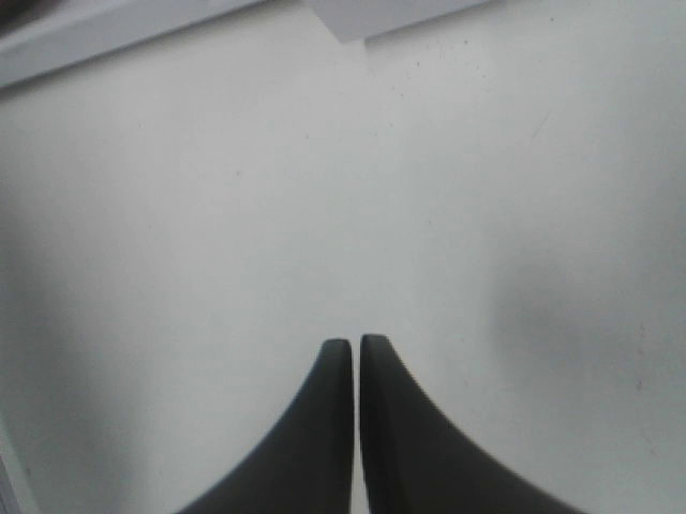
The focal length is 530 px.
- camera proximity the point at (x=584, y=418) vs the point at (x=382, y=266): point at (x=584, y=418)
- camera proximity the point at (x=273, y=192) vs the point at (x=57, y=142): point at (x=273, y=192)
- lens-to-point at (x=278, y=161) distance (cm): 24.3
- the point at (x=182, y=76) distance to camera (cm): 26.7
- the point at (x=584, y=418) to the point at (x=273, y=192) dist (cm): 15.1
